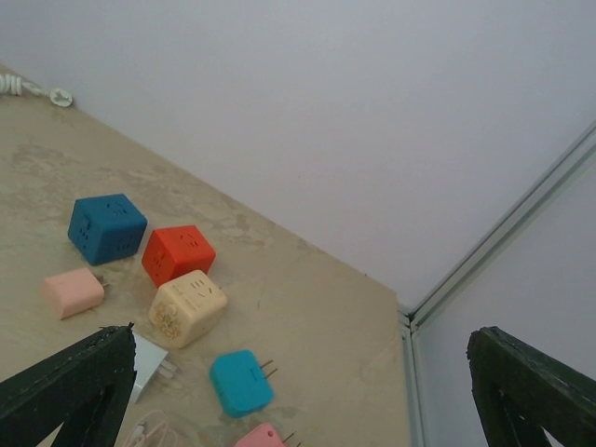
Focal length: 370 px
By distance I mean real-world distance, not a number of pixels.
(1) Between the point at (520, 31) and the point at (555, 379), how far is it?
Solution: ~582 mm
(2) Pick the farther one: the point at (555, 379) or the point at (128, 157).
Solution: the point at (128, 157)
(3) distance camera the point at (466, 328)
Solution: ~583 mm
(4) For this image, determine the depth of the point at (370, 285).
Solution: ~698 mm
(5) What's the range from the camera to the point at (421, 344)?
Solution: ~668 mm
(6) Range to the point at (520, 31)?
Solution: ~498 mm
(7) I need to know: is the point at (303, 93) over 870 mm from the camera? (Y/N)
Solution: N
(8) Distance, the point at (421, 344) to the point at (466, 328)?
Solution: ~110 mm
